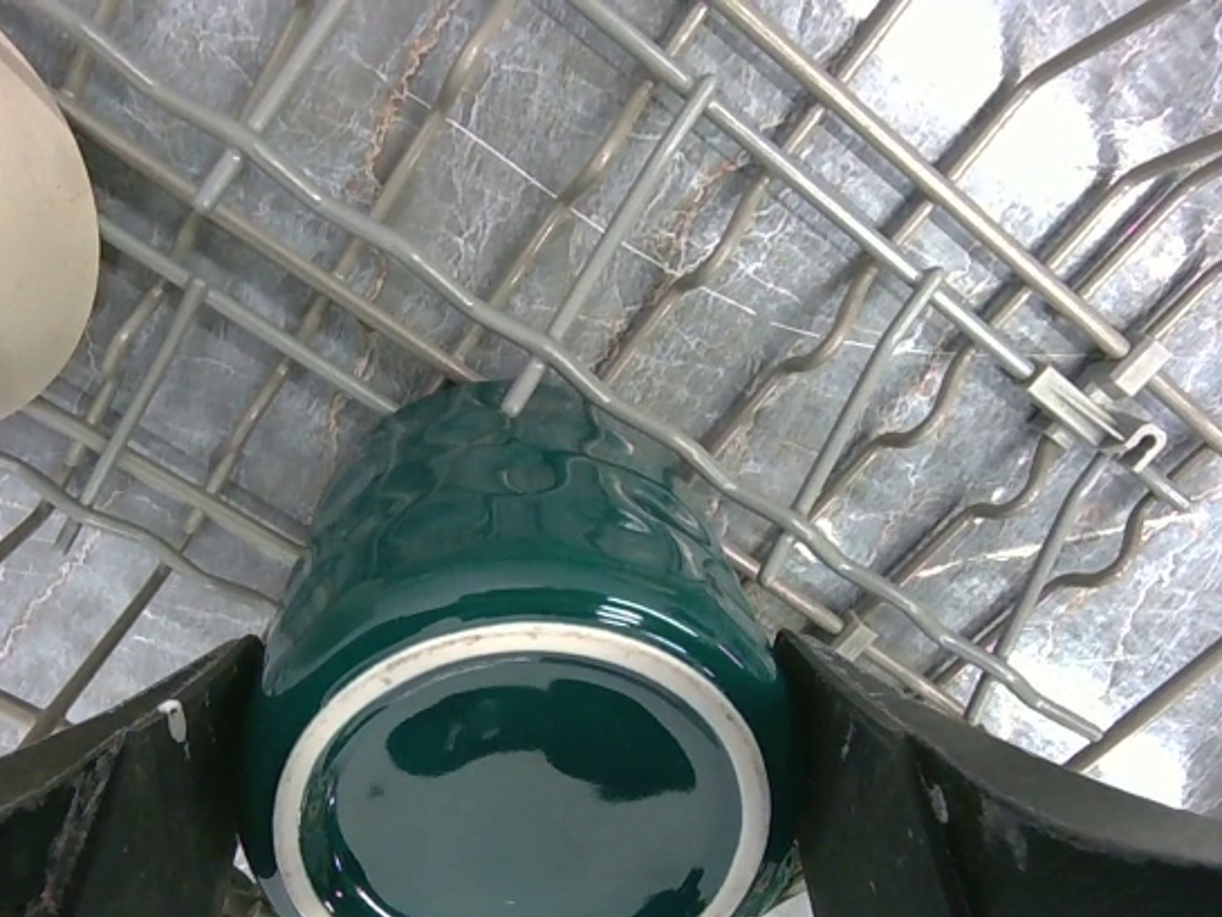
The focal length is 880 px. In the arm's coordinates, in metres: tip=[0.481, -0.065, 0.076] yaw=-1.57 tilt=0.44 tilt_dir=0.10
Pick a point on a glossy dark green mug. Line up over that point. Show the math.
Glossy dark green mug: at (521, 749)
Going straight down, the gripper lands at: (520, 650)
Error right in the picture ≈ 0.002 m
Error up in the picture ≈ 0.004 m
Picture right, in the arm's axes = (cos(yaw), sin(yaw)) = (cos(-1.57), sin(-1.57)) = (0.001, -1.000)
Picture up, in the arm's axes = (-sin(yaw), cos(yaw)) = (1.000, 0.001)
Move = error right × picture right + error up × picture up = 0.002 × (0.001, -1.000) + 0.004 × (1.000, 0.001) = (0.004, -0.002) m
New position = tip + move = (0.481, -0.065) + (0.004, -0.002) = (0.485, -0.067) m
Distance to move = √(0.004² + (-0.002)²) = 0.004 m
Lined up before the move (within 0.02 m)? 0.004 < 0.02, so yes
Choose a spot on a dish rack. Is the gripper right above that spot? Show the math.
Dish rack: at (949, 438)
Going straight down, the gripper lands at: (520, 650)
Error right in the picture ≈ 0.093 m
Error up in the picture ≈ 0.017 m
Picture right, in the arm's axes = (cos(yaw), sin(yaw)) = (cos(-1.57), sin(-1.57)) = (0.001, -1.000)
Picture up, in the arm's axes = (-sin(yaw), cos(yaw)) = (1.000, 0.001)
Move = error right × picture right + error up × picture up = 0.093 × (0.001, -1.000) + 0.017 × (1.000, 0.001) = (0.017, -0.093) m
New position = tip + move = (0.481, -0.065) + (0.017, -0.093) = (0.498, -0.158) m
Distance to move = √(0.017² + (-0.093)²) = 0.095 m
Lined up (within 0.02 m)? 0.095 ≥ 0.02, so no
